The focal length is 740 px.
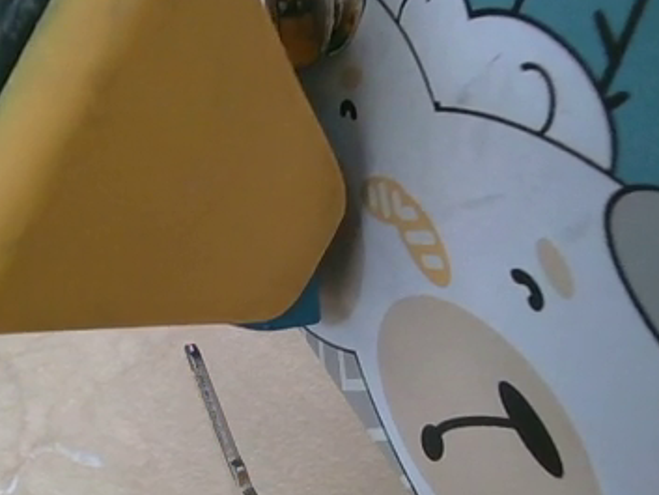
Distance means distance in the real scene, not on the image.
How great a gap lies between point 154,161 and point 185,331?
0.14m

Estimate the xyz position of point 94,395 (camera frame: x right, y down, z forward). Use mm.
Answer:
(-60, 38, 182)

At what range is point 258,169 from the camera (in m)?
0.07

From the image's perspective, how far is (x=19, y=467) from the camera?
17.6cm

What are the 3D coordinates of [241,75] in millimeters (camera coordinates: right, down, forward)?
(-7, -14, 59)

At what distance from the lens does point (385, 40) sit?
0.07 metres

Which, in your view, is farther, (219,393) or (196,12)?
(219,393)

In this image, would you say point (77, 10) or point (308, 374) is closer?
point (77, 10)

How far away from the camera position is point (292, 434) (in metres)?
0.17

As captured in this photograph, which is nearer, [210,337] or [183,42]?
[183,42]

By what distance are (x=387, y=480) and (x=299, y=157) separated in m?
0.11

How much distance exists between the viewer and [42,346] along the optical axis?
0.631ft

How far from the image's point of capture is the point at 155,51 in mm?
51

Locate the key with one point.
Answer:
[223, 432]

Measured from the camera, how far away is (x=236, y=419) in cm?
17.2

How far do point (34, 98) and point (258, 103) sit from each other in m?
0.02

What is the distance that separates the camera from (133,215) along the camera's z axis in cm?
5.5

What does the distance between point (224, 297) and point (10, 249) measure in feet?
0.08
